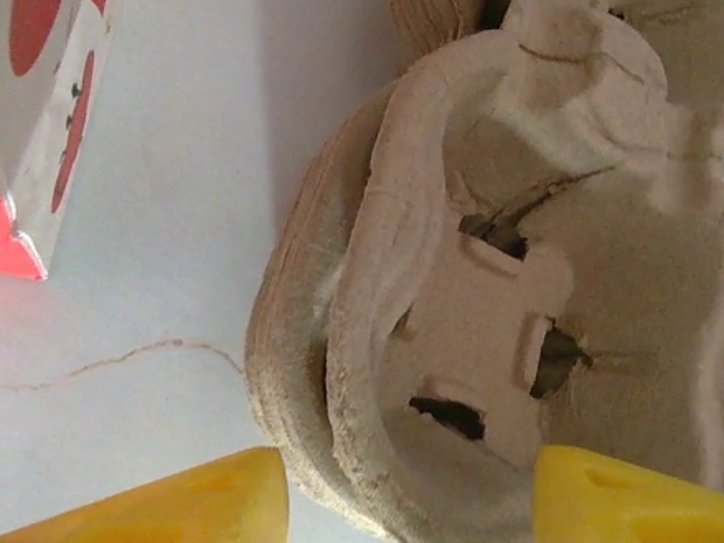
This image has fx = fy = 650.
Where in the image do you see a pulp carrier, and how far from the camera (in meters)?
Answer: column 530, row 258, 0.173 m
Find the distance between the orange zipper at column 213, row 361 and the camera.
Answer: I can't find the orange zipper in this picture.
